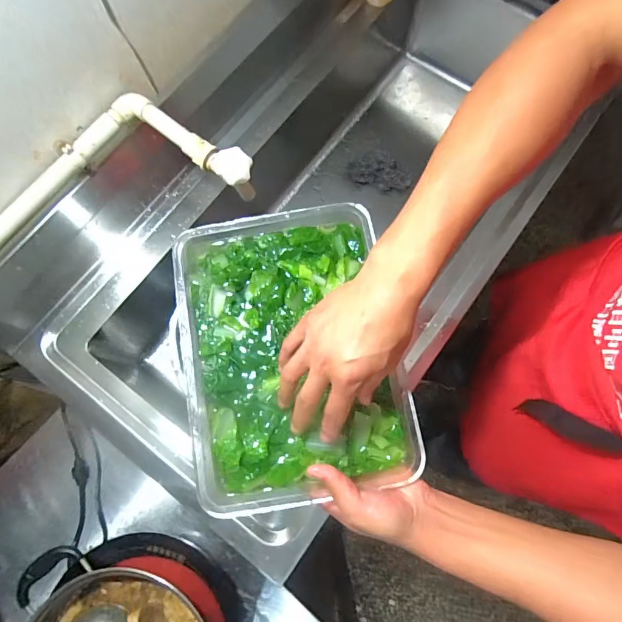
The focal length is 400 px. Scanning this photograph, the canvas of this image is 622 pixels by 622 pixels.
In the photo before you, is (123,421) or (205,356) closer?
(205,356)

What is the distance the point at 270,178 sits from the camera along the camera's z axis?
1.215 metres

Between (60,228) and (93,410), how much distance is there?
315 millimetres

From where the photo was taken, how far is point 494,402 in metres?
0.667

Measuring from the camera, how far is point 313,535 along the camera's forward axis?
614 mm

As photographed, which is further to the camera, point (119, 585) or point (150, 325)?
point (150, 325)

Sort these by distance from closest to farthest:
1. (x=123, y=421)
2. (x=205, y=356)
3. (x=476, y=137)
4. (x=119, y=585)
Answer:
1. (x=476, y=137)
2. (x=205, y=356)
3. (x=119, y=585)
4. (x=123, y=421)

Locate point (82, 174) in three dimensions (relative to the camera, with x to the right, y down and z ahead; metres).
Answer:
(-0.334, -0.200, 0.583)

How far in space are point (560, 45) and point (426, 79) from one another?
907 mm

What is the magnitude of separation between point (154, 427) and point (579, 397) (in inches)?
24.28

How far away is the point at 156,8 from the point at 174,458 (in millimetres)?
655

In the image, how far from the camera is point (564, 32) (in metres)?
0.294

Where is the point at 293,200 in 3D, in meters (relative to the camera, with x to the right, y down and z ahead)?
(-0.044, -0.271, 0.983)

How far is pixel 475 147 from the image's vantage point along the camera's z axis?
326mm

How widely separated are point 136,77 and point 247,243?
346 millimetres

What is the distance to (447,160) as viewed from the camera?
34.1 centimetres

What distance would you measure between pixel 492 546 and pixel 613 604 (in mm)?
89

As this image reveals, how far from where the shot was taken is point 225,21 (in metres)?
0.673

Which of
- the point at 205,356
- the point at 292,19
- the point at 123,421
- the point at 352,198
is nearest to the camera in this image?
the point at 205,356

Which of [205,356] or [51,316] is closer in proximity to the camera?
[205,356]

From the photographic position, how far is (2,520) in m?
0.666

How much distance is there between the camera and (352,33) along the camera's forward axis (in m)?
0.909

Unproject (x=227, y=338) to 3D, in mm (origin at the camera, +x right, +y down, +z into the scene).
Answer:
(-94, 31, 452)
